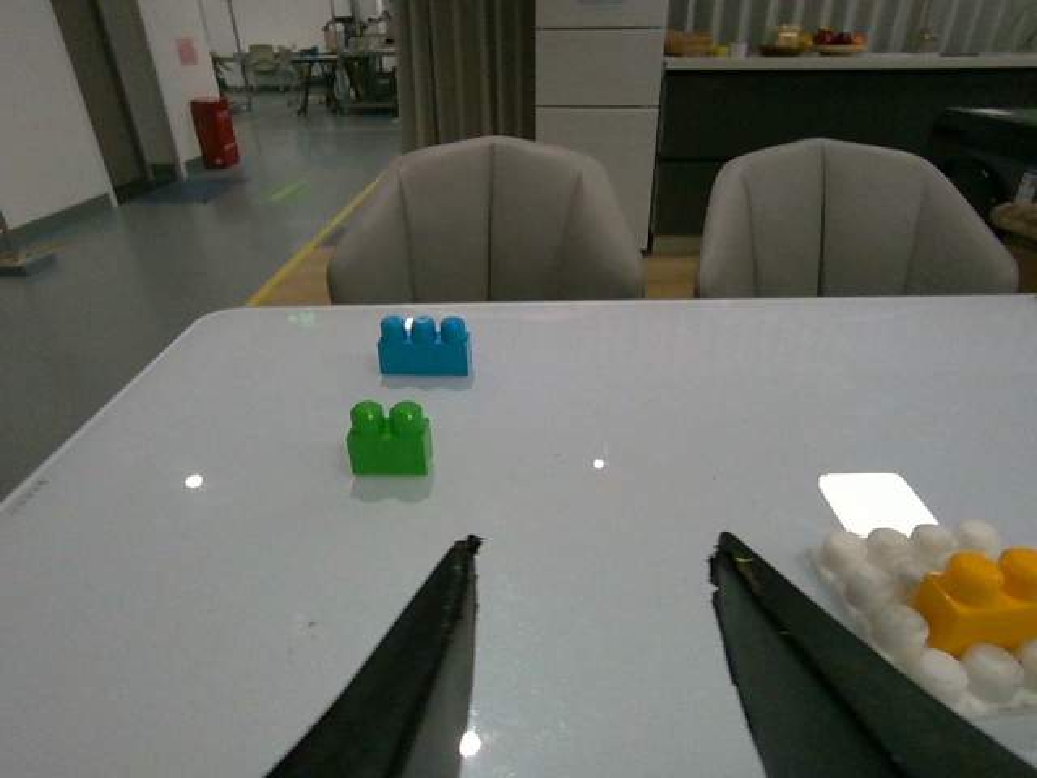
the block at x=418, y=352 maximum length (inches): 4
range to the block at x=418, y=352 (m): 0.69
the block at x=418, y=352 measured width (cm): 6
